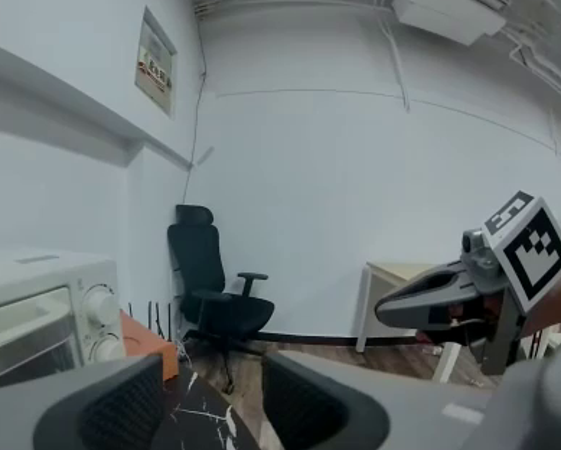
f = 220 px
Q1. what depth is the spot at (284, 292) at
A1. Depth: 1.74 meters.

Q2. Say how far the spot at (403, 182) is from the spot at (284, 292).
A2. Roughly 1.31 meters.

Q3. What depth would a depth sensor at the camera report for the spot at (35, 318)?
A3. The camera is 0.09 meters from the spot at (35, 318).

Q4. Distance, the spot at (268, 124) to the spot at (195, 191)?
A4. About 0.80 meters.

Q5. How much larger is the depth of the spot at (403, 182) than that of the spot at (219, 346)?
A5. Roughly 0.33 meters.

